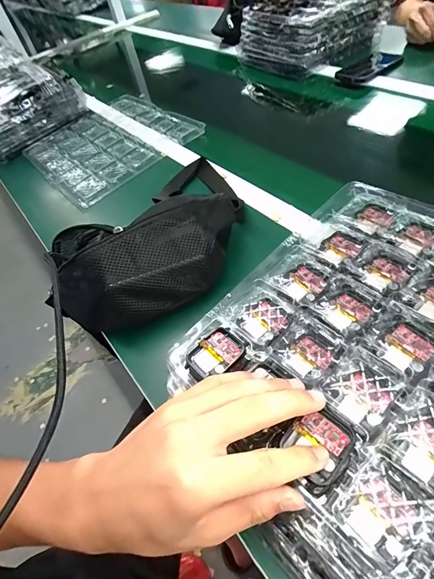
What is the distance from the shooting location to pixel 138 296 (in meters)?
0.403

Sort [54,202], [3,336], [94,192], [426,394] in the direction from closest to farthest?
1. [426,394]
2. [94,192]
3. [54,202]
4. [3,336]

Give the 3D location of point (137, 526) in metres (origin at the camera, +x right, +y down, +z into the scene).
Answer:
(-0.044, 0.131, 0.185)

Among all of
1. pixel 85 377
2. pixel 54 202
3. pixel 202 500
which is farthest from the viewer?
pixel 85 377

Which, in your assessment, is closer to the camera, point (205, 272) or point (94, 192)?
point (205, 272)

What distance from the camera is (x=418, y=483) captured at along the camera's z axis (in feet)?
0.677

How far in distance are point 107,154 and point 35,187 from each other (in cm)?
17.7

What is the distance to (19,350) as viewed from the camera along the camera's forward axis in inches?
55.11

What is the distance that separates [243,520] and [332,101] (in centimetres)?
99.9

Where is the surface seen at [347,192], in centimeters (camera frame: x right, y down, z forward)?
(14.3, -10.6, 36.4)

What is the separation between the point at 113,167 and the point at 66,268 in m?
0.358

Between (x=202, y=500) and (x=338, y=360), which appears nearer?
(x=202, y=500)

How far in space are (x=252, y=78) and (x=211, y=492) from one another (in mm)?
1074

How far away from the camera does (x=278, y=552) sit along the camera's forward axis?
0.852 ft

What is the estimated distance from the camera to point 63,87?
0.778 metres

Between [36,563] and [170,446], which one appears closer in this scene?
[170,446]

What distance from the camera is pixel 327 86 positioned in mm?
835

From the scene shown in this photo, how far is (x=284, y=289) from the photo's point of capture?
312 mm

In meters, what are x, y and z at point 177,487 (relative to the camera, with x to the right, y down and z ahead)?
(-0.020, 0.103, 0.173)

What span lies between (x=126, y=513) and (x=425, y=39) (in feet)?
3.479

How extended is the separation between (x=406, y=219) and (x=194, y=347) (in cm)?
24.7

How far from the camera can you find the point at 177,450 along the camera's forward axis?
0.602ft

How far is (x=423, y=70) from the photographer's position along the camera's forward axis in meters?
0.825
